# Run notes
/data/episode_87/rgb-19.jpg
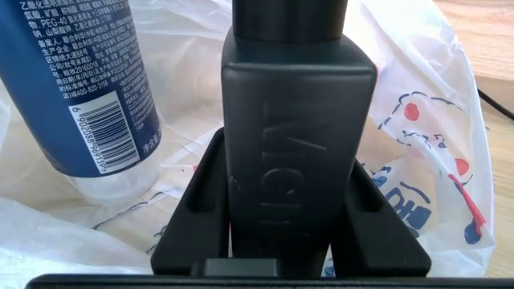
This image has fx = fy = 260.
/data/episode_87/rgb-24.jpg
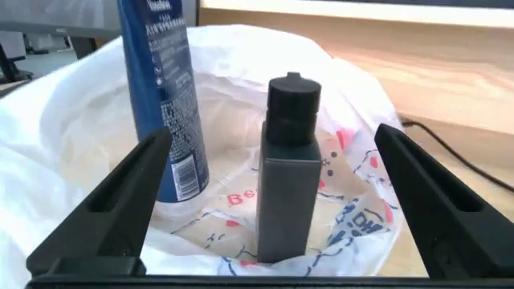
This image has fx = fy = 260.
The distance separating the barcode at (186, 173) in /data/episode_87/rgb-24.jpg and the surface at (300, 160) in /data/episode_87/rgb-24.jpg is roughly 9.9cm.
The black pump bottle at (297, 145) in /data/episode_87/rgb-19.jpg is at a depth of 6.4cm.
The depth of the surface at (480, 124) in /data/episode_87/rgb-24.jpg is 43.3cm.
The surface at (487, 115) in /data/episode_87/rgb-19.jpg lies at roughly 25.1cm from the camera.
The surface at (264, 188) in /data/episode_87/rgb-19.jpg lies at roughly 7.2cm from the camera.
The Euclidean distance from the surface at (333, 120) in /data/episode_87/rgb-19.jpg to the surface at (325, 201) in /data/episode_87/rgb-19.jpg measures 2.6cm.
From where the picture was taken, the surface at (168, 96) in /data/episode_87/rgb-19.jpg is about 22.4cm away.
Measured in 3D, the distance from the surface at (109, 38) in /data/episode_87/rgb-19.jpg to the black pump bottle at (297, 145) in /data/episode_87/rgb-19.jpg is 9.5cm.
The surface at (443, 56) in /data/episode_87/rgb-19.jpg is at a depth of 14.4cm.
